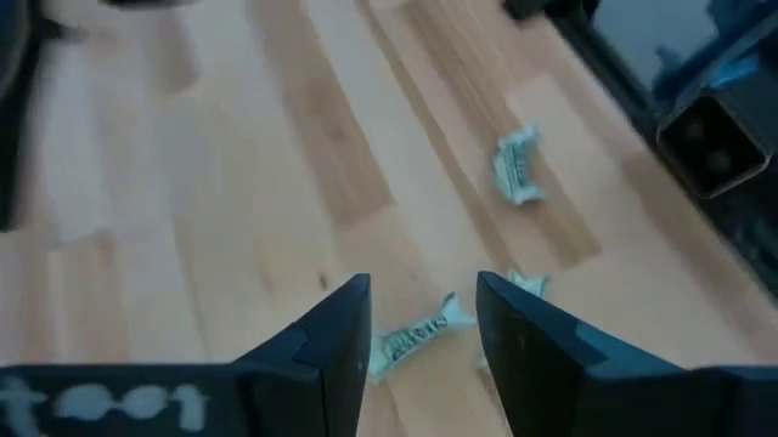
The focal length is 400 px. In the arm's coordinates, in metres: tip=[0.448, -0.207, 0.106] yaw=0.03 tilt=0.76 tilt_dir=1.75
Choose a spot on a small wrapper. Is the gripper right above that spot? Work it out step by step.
Small wrapper: pixel (514, 183)
Where the gripper would land: (440, 336)
Gap right in the picture: about 0.044 m
Gap up in the picture: about 0.078 m
Picture right, in the arm's axes = (cos(yaw), sin(yaw)) = (cos(0.03), sin(0.03)) = (1.000, 0.030)
Picture up, in the arm's axes = (-sin(yaw), cos(yaw)) = (-0.030, 1.000)
Move = gap right * picture right + gap up * picture up = 0.044 * (1.000, 0.030) + 0.078 * (-0.030, 1.000) = (0.042, 0.079) m
Target = tip + move = (0.448, -0.207) + (0.042, 0.079) = (0.490, -0.128) m
Length of the move = sqrt(0.042^2 + 0.079^2) = 0.089 m
Lined up (within 0.02 m)? 0.089 >= 0.02, so no
